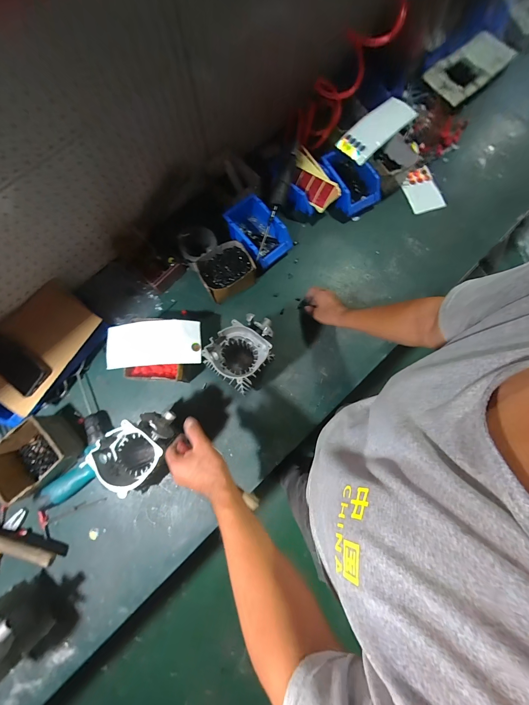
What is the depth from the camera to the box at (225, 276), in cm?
76.0
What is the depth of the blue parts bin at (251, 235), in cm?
80.3
